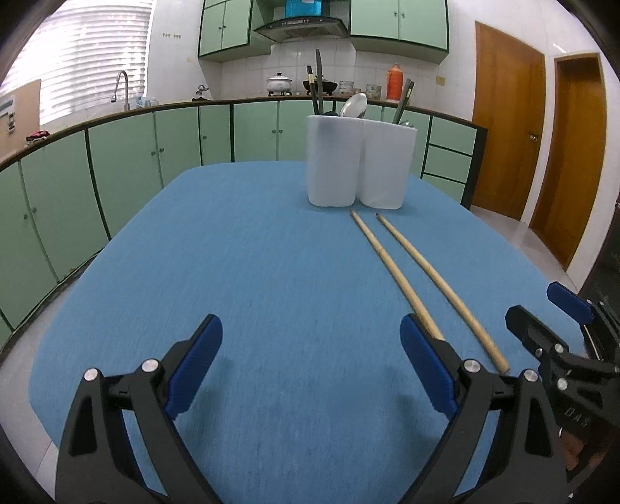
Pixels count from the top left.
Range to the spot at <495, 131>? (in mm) Somewhere near 1582 mm.
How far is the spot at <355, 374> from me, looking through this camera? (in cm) That's 12.3 cm.
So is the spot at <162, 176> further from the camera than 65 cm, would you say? Yes.
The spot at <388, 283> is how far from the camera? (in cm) Close to 19.2 cm.
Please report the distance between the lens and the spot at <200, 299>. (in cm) Maybe 16.6 cm.
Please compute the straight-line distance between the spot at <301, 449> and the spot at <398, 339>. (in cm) The distance is about 9.3 cm.
